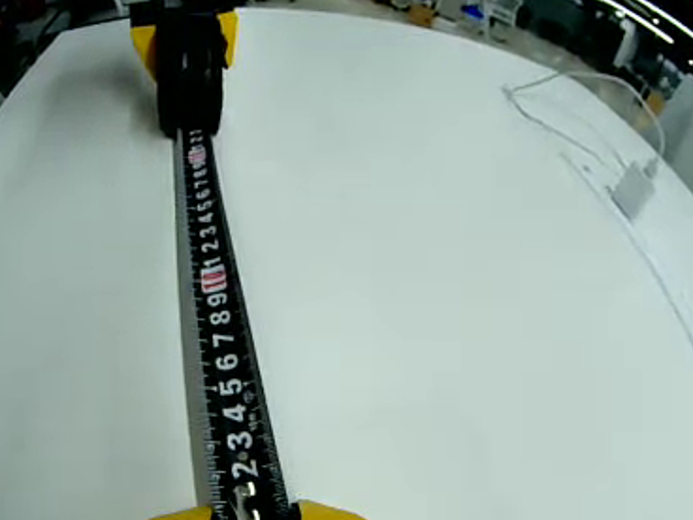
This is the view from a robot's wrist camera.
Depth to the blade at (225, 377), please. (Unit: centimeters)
Around 13.5 centimeters.
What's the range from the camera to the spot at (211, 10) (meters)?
Looks like 0.220 meters.
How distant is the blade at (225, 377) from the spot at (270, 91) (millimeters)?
About 261 millimeters apart.
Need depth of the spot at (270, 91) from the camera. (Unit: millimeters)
The camera is 315 millimeters from the spot at (270, 91).
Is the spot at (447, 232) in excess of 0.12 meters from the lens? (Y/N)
Y
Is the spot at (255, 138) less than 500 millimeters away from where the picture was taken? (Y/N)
Y
